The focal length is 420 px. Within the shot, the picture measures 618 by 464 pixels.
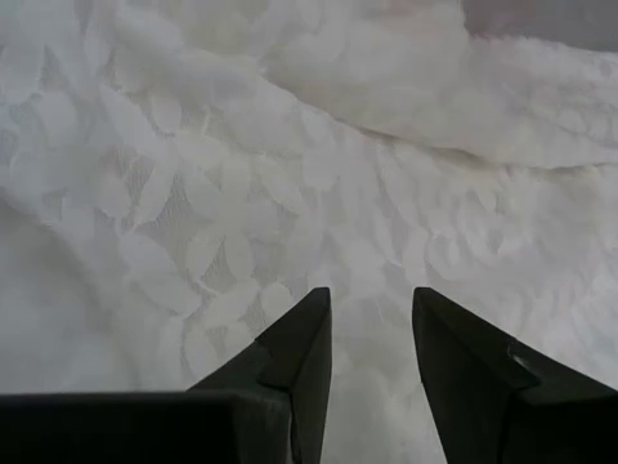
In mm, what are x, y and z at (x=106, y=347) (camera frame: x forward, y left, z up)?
(123, 59, -33)

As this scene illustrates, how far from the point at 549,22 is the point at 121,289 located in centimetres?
42.5

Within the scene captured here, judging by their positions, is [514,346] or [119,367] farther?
[119,367]

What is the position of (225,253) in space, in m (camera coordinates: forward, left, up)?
(0.143, 0.028, -0.007)

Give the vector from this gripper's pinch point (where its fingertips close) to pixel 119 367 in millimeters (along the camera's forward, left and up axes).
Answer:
(13, 71, -19)

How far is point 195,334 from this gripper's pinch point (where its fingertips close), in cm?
5.8

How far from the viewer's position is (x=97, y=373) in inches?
4.70

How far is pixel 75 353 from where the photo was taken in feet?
0.392

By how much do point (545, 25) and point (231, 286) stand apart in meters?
0.391

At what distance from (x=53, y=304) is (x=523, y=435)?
12.4 centimetres

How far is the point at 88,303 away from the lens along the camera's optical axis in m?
0.126

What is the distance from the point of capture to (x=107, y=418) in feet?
0.119

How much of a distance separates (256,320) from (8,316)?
0.226 ft

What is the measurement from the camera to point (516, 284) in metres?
0.189

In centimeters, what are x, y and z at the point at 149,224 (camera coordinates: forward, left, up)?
(14.0, 5.2, 0.2)

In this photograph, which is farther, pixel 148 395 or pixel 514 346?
pixel 514 346

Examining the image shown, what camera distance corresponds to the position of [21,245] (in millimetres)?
127

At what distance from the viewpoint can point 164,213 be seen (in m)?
0.141

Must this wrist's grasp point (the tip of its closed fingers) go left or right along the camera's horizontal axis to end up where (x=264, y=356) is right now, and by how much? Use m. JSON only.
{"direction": "left", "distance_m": 0.024}

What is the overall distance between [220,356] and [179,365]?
0.040ft

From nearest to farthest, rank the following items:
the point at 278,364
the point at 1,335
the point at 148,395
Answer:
the point at 148,395 < the point at 278,364 < the point at 1,335

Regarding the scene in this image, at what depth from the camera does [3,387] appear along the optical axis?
0.362 ft

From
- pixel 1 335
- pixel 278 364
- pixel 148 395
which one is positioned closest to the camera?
pixel 148 395

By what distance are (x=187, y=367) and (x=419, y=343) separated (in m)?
0.071

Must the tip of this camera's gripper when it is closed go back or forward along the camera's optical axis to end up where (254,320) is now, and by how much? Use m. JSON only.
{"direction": "forward", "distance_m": 0.031}

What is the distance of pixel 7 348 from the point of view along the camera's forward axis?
0.114 metres
